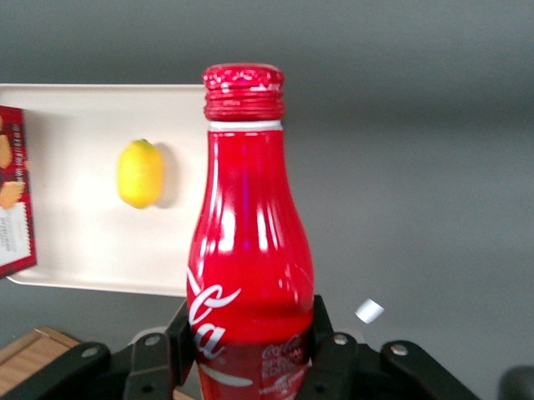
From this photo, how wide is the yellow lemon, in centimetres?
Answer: 4.8 centimeters
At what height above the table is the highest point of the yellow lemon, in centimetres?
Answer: 6.0 centimeters
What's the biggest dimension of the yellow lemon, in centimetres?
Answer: 7.9 centimeters
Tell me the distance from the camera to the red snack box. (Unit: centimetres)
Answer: 40.5 centimeters
